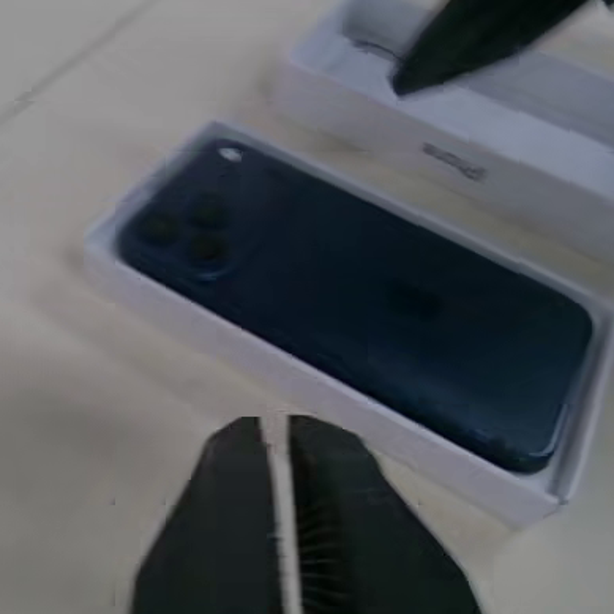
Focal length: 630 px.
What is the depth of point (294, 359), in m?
0.20
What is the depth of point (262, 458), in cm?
7.7
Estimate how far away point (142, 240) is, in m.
0.21
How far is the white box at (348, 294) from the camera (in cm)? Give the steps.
True span ≈ 18.1 cm
Endpoints: (144, 181), (592, 430)
Span in the image = √((592 − 144)² + (430 − 181)²) = 513 px
Depth = focal length × true span / span in the image = 630 × 18.1 / 513 = 22.2 cm
